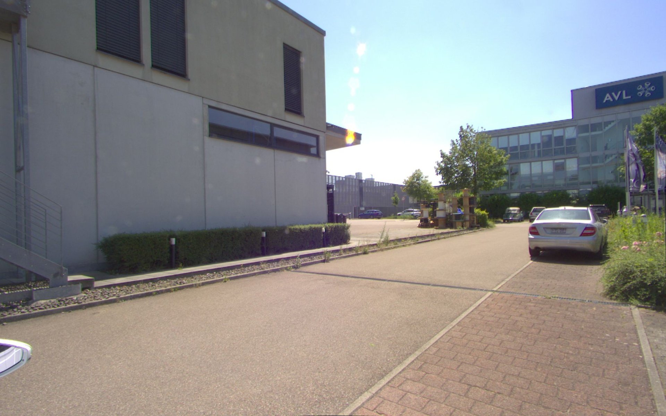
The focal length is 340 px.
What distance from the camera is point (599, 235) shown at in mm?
8997

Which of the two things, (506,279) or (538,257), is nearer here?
(506,279)

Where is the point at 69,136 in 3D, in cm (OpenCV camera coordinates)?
(-612, -174, 788)

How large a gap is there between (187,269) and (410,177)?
43.4 m

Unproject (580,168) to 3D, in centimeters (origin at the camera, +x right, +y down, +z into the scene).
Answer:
(2895, -520, 3988)

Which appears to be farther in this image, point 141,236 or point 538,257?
point 538,257

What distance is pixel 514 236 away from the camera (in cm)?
1842

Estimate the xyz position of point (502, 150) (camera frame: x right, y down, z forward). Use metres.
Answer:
(18.39, -6.66, 37.07)

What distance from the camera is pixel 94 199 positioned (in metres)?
8.26

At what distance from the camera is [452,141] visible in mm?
39488

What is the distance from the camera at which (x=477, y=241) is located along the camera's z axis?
54.8 ft

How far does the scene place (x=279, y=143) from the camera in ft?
53.3

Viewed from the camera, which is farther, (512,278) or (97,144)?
(97,144)

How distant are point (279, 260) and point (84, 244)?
15.5 ft

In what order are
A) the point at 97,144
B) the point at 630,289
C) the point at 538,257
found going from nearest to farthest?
the point at 630,289 → the point at 97,144 → the point at 538,257

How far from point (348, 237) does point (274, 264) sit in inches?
207

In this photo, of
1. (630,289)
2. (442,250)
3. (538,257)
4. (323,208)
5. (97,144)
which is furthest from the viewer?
(323,208)

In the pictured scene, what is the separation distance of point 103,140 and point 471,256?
1101 cm

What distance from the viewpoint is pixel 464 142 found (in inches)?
1516

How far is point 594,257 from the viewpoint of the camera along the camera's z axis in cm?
964

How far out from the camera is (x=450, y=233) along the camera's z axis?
2092cm

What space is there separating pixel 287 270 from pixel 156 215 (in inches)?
153

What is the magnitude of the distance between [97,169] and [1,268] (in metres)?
2.72
